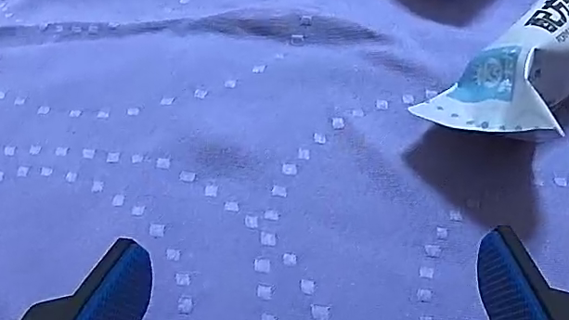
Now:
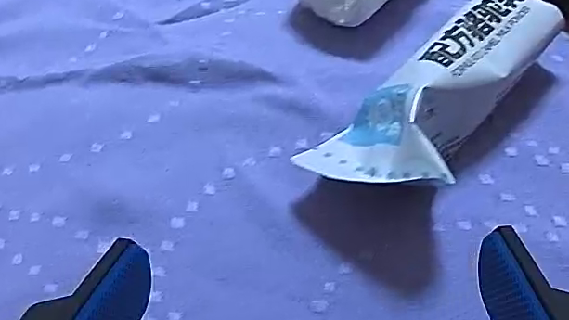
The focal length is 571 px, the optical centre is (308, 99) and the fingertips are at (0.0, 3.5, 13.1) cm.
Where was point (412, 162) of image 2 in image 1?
[524, 117]
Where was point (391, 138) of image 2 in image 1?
[501, 94]
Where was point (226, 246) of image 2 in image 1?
[338, 192]
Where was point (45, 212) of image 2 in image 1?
[147, 154]
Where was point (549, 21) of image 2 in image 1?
out of view
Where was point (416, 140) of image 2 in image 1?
[529, 95]
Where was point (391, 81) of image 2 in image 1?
[498, 42]
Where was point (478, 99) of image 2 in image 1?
out of view
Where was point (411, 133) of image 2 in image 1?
[524, 89]
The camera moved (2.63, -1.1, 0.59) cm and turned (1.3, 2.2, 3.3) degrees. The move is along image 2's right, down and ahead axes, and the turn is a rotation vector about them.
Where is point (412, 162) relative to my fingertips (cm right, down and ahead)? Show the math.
Same point in image 1: (524, 117)
Lens distortion: too large to triangulate
Depth ≈ 13.8 cm
Right of the camera = (x - centre x) · depth / focal length = (412 - 308) · 13.8 / 571 = 2.5 cm
Down from the camera = (y - centre y) · depth / focal length = (162 - 99) · 13.8 / 571 = 1.5 cm
From the fingertips = (right, down, depth) - fingertips = (2.5, 1.5, 13.8) - (0.0, 3.5, 13.1) = (2.5, -2.0, 0.7) cm
Between the fingers? maybe
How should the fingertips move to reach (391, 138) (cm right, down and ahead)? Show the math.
Same point in image 1: (501, 94)
Lens distortion: too large to triangulate
Depth ≈ 14.6 cm
Right of the camera = (x - centre x) · depth / focal length = (391 - 308) · 14.6 / 571 = 2.1 cm
Down from the camera = (y - centre y) · depth / focal length = (138 - 99) · 14.6 / 571 = 1.0 cm
From the fingertips = (right, down, depth) - fingertips = (2.1, 1.0, 14.6) - (0.0, 3.5, 13.1) = (2.1, -2.5, 1.5) cm
Between the fingers? no
